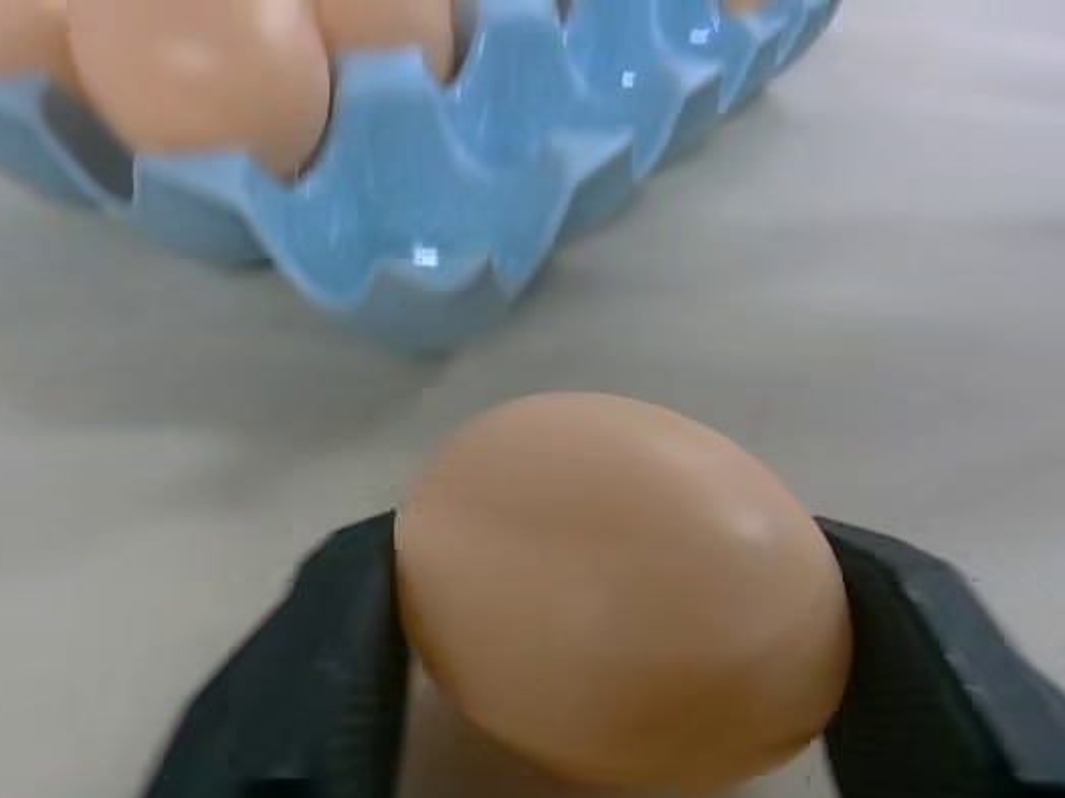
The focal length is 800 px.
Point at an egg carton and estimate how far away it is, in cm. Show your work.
Position in the image: (437, 201)
Opposite edges: (395, 50), (442, 350)
Span in the image = √((442 − 395)² + (350 − 50)²) = 304 px
Actual span ≈ 5.1 cm
Depth = focal length × actual span ÷ span in the image = 800 × 5.1 ÷ 304 = 13.4 cm
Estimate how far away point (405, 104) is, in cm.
13.1
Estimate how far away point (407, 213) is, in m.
0.138
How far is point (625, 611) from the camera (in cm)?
7.3
